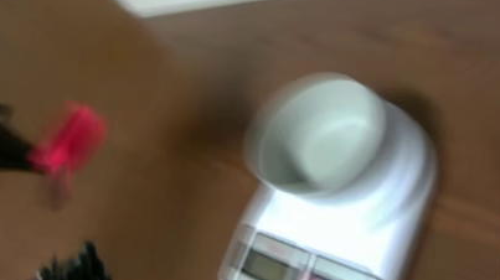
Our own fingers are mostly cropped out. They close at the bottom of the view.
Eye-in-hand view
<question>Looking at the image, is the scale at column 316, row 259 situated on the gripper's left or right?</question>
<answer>right</answer>
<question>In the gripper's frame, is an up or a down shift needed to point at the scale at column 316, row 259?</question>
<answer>down</answer>
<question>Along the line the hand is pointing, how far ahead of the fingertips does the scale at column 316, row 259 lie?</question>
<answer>188 mm</answer>
